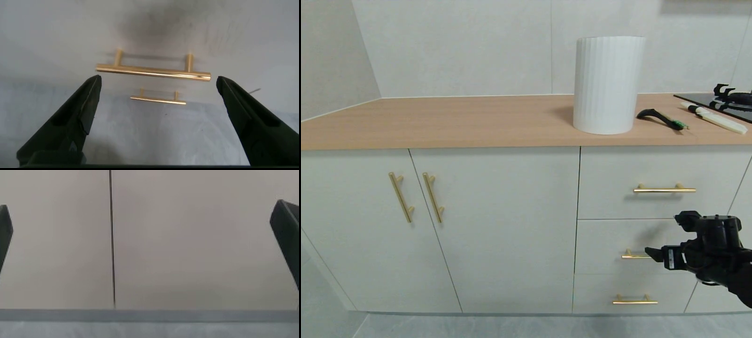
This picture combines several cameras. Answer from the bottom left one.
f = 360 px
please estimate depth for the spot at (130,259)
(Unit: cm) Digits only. 70.4
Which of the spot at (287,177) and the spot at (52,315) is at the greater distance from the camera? spot at (52,315)
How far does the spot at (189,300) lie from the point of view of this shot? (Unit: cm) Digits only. 79.5
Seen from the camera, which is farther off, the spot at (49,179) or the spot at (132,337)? spot at (132,337)
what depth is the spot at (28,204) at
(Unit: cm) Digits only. 60.3
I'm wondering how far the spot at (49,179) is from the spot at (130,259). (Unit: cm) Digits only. 23.0
